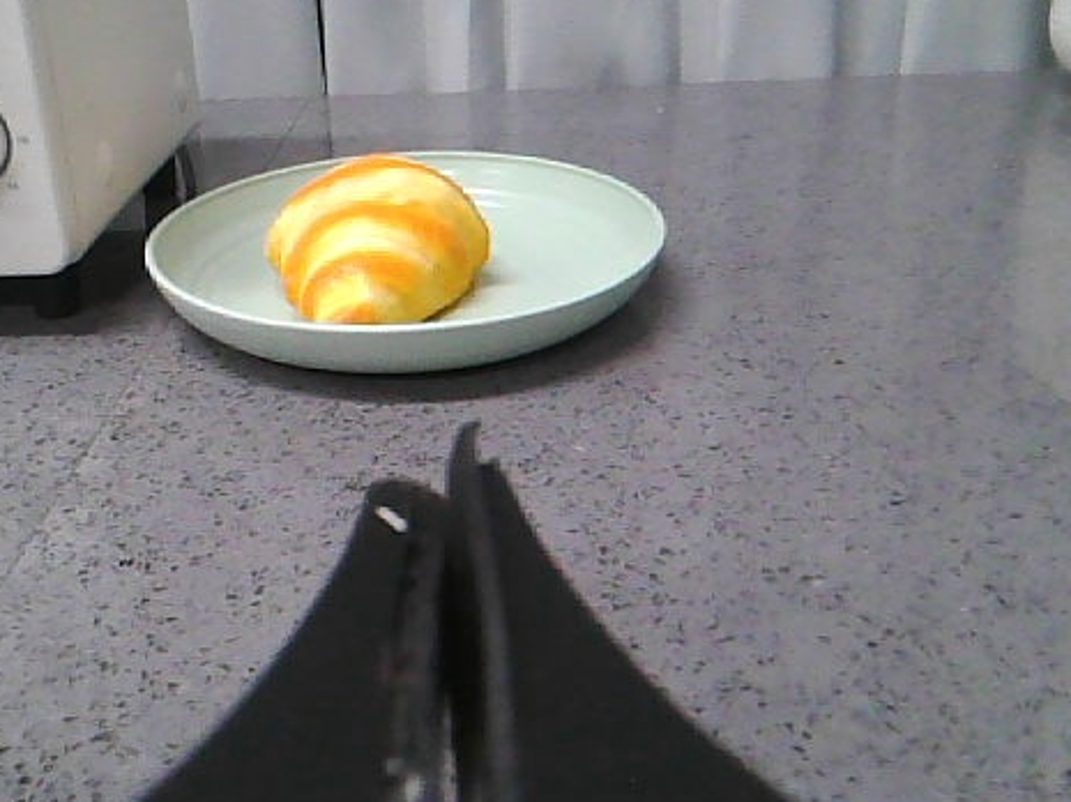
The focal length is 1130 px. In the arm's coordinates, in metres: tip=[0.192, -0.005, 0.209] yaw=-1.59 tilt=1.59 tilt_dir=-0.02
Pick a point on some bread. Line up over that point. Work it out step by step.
Bread: pixel (376, 236)
Where the gripper would land: below the image
Error right in the image ~ -0.025 m
Error up in the image ~ 0.274 m
Image right, in the arm's axes = (cos(yaw), sin(yaw)) = (cos(-1.59), sin(-1.59)) = (-0.019, -1.000)
Image up, in the arm's axes = (-sin(yaw), cos(yaw)) = (1.000, -0.019)
Move = error right * image right + error up * image up = -0.025 * (-0.019, -1.000) + 0.274 * (1.000, -0.019) = (0.274, 0.020) m
Goal = tip + move = (0.192, -0.005) + (0.274, 0.020) = (0.466, 0.015) m
Length of the move = sqrt(0.274**2 + 0.020**2) = 0.275 m
Lined up already (within 0.02 m)? 0.275 >= 0.02, so no
